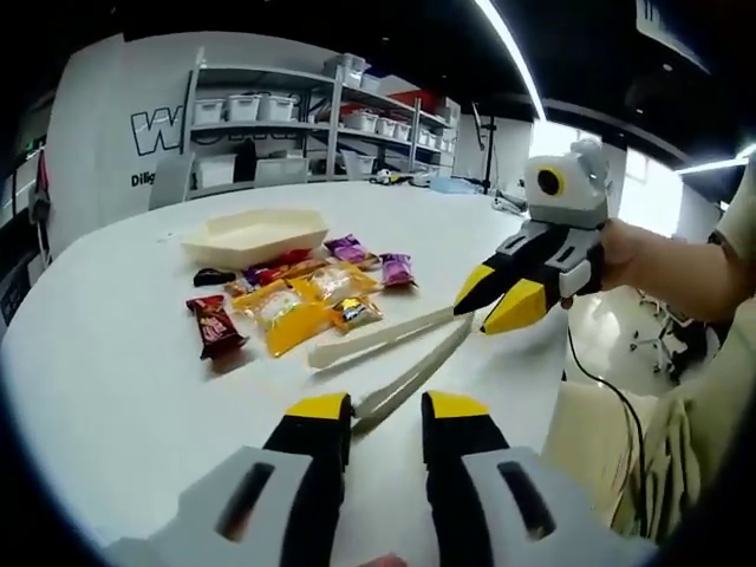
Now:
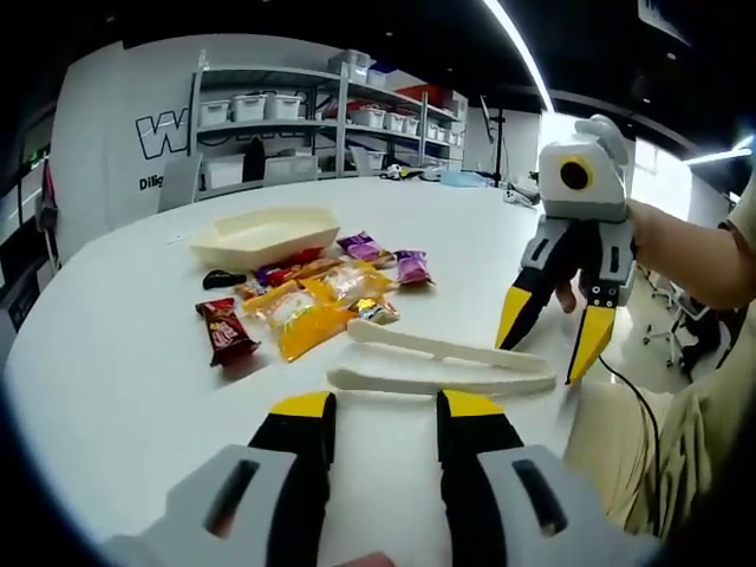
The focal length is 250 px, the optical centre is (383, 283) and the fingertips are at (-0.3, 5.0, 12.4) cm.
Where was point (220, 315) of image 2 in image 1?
[210, 311]
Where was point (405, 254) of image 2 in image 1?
[391, 257]
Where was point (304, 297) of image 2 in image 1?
[291, 295]
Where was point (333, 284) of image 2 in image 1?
[320, 284]
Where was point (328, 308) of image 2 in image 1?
[315, 307]
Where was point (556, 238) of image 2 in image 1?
[533, 236]
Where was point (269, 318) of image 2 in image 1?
[258, 315]
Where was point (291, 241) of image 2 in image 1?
[281, 242]
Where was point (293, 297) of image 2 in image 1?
[281, 295]
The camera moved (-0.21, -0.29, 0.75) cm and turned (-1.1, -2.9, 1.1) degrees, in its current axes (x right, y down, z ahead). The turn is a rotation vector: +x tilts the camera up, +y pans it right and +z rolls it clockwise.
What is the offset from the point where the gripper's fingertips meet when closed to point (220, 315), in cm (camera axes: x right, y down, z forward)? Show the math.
Match in image 1: (210, 311)
Lens distortion: too large to triangulate
Depth by eye ≈ 15.6 cm
Right of the camera ≈ -12.1 cm
Down from the camera ≈ 2.4 cm
From the fingertips = (right, down, depth) − fingertips = (-12.1, 2.4, 15.6) − (-0.3, 5.0, 12.4) = (-11.8, -2.6, 3.2) cm
Between the fingers? no
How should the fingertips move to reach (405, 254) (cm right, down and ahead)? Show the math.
Match in image 1: (391, 257)
Lens distortion: small
Without the rotation = (391, 257) rotated by (1.1, 2.9, -1.1) degrees = (403, 252)
Disparity in x = 403 − 405 = -2 px, too small to triangulate
Depth by eye ≈ 27.9 cm
Right of the camera ≈ 2.6 cm
Down from the camera ≈ -3.3 cm
From the fingertips = (right, down, depth) − fingertips = (2.6, -3.3, 27.9) − (-0.3, 5.0, 12.4) = (2.9, -8.3, 15.5) cm
Between the fingers? no
